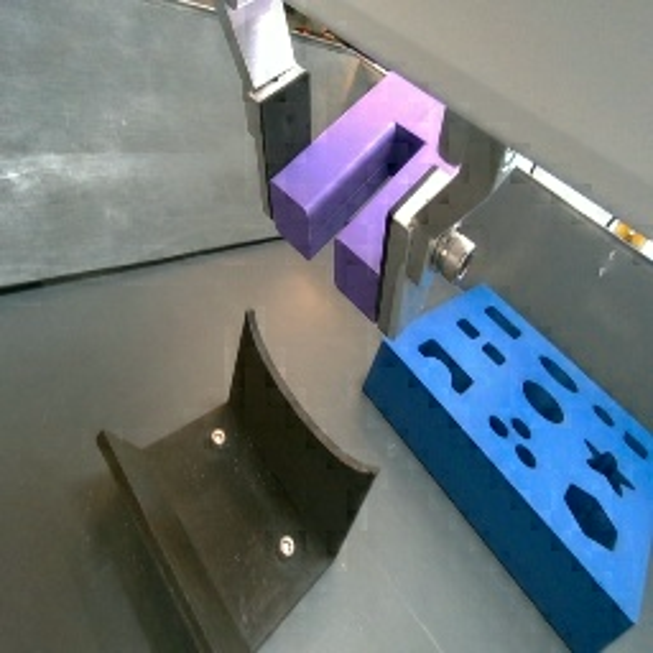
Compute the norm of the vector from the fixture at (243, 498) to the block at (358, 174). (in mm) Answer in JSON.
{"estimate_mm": 184}

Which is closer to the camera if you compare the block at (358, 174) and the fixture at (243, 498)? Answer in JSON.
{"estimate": "block"}

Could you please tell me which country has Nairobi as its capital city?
Nairobi is the capital city of Kenya.

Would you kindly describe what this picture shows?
The picture shows a close view of a robot gripper with a purple piece between its jaws, above a grey work surface that holds a black curved cradle and a blue board with variously shaped holes.

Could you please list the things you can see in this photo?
There is a metal gripper, a purple slotted block, a blue block with shaped cut-outs, a dark curved holder with two screws, and a grey surface with metallic panels.

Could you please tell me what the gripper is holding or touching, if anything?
The gripper appears to be holding a purple block with a long slot in it.

